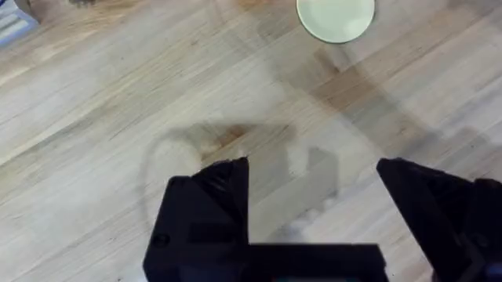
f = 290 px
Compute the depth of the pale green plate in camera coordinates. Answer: 41.7 centimetres.
